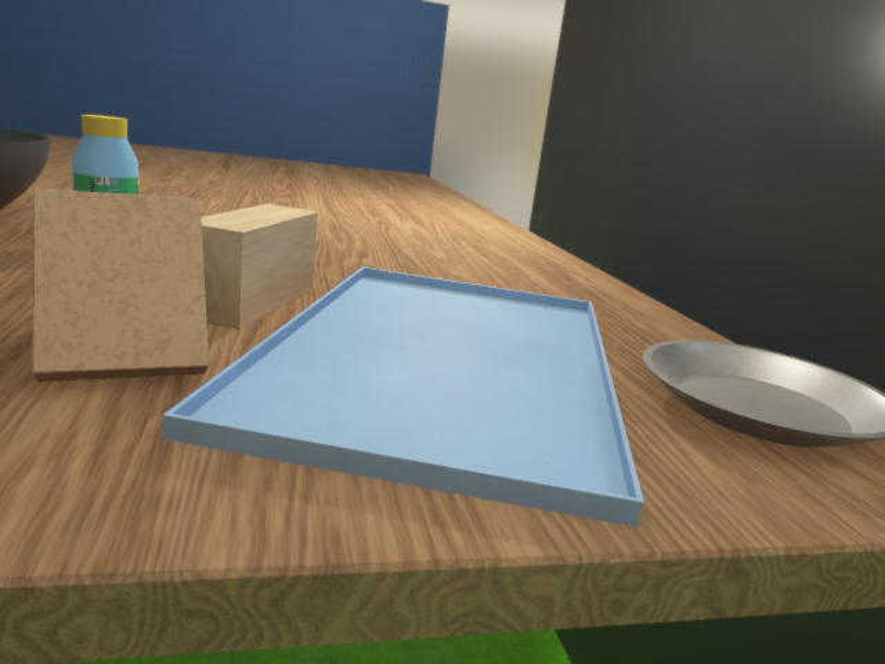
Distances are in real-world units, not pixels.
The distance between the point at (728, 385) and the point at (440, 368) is 168 mm.
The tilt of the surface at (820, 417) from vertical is 90 deg.
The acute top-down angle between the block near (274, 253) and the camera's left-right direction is 77 deg.
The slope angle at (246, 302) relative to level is 90 deg.
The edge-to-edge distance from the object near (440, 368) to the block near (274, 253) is 22 mm.
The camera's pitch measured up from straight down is 73 deg.
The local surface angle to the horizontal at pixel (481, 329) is 0 deg.
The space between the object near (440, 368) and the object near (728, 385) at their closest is 19 mm.
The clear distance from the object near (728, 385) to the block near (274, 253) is 227 mm.
